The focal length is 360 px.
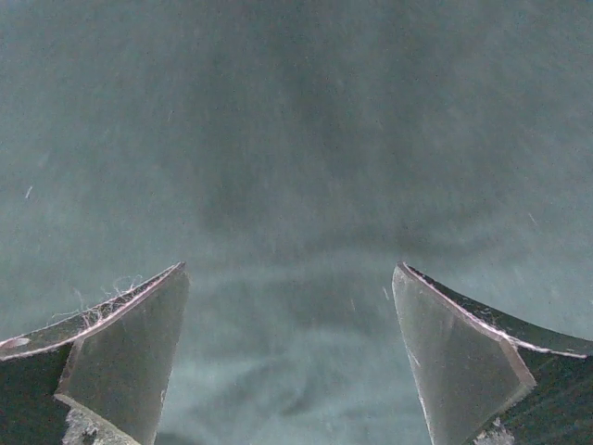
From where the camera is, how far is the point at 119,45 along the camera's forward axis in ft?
0.411

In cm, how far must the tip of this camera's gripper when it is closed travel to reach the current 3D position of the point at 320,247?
2.6

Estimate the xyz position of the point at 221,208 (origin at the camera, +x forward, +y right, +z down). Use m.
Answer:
(0.160, -0.032, -0.007)

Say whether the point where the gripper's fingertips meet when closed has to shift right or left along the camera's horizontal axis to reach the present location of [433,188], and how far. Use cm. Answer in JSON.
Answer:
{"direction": "right", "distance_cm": 6.0}

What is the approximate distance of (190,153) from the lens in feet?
0.480

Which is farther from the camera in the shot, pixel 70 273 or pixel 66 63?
pixel 70 273

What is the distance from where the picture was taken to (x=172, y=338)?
0.425 ft

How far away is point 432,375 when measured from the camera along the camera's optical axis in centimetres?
10.8

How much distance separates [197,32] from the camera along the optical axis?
0.122m

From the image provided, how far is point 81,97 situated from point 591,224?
219mm

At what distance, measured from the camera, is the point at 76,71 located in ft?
0.428

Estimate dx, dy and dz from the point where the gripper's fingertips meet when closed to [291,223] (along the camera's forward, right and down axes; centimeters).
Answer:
(1.4, 0.0, -2.1)

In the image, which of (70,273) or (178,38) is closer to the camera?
(178,38)

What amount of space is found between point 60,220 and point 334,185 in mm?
126

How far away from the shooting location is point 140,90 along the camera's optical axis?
0.438ft

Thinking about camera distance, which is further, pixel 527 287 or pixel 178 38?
pixel 527 287

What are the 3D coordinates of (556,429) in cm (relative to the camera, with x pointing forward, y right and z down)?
(6.1, 4.4, 3.5)

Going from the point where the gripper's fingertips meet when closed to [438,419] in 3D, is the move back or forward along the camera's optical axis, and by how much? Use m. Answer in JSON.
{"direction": "back", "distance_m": 0.046}

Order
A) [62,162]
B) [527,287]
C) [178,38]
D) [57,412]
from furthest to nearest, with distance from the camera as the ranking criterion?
[527,287]
[62,162]
[178,38]
[57,412]

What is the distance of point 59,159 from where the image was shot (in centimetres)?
15.0

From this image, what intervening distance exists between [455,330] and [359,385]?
155mm

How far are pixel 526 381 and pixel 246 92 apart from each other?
0.388 ft

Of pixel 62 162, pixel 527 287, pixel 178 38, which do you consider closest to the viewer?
pixel 178 38

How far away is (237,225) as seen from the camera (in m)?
0.165

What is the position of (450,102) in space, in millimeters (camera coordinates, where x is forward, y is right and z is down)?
(132, 57, -44)

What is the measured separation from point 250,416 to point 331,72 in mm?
229

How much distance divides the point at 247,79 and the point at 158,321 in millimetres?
89
